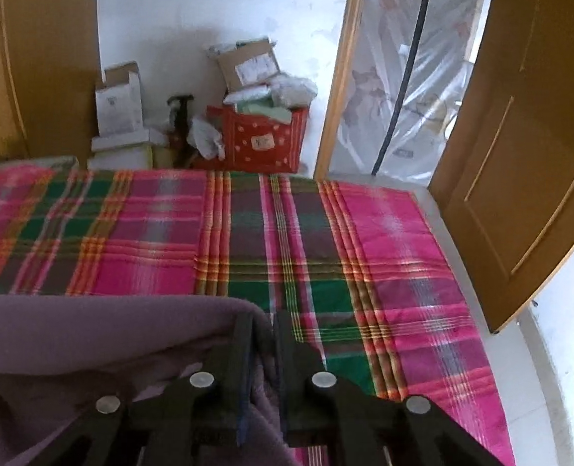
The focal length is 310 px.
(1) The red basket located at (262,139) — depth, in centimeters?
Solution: 97.7 centimeters
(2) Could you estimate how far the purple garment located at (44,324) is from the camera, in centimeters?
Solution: 10.0 centimeters
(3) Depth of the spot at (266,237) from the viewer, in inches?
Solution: 12.7 inches
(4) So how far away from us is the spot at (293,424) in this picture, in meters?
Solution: 0.063 meters
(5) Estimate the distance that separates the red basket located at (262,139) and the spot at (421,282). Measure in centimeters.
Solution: 79.2 centimeters
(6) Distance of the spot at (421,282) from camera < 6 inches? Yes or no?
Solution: No
